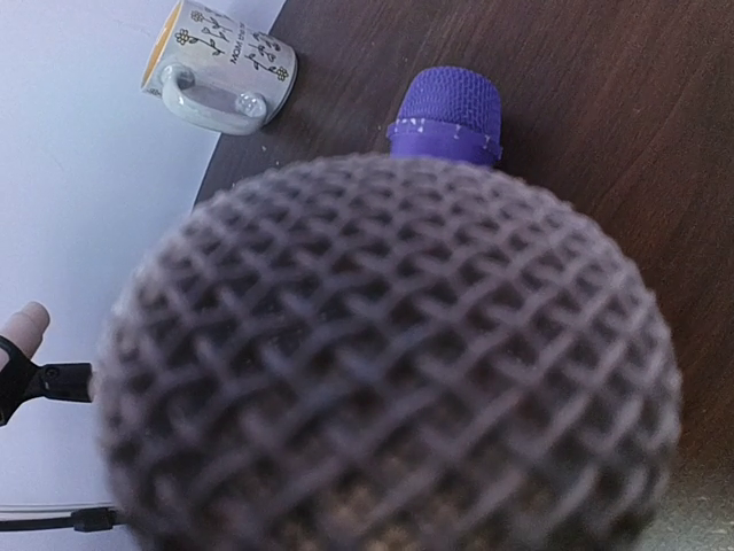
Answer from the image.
Question: If the purple microphone and the mug were towed in a line straight toward the camera, would the mug be in front?
Answer: no

Question: If the purple microphone is dragged toward the mug, which side of the purple microphone leads, right or left?
Answer: left

Question: Assuming the mug and the purple microphone were identical in real size, which would cover more pixels, the mug or the purple microphone?
Answer: the purple microphone

Question: Suppose a light puff of air blows the mug slightly toward the camera's right. Do the mug and the purple microphone end up closer together or further apart?
Answer: closer together

